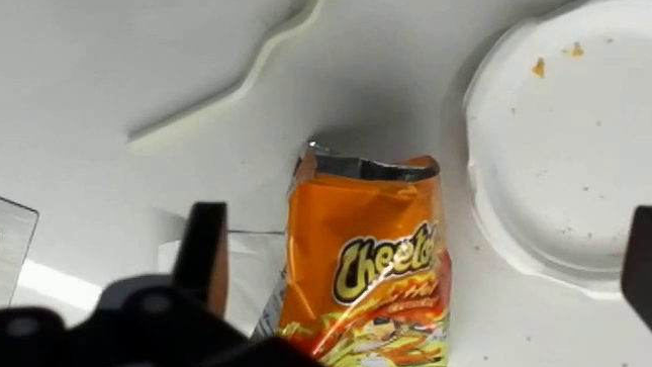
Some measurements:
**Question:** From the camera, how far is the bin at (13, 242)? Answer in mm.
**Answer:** I'd say 372 mm.

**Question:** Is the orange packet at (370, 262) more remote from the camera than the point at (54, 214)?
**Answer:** no

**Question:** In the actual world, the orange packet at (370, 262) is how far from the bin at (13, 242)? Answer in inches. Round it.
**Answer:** Approximately 8 in.

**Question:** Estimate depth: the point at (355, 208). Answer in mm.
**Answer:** The depth is 303 mm.

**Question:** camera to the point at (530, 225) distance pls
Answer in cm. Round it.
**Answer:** It's about 37 cm away.

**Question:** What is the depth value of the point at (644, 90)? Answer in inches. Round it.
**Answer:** 14 in.

